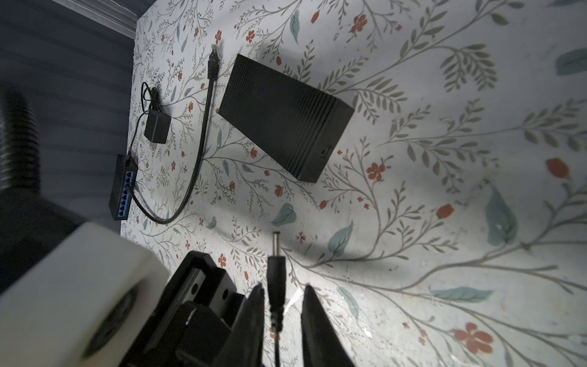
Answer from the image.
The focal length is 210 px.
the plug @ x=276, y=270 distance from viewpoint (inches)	3.4
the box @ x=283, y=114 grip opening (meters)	0.065
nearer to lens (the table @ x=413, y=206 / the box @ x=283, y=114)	table
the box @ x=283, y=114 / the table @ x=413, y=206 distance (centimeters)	12.1
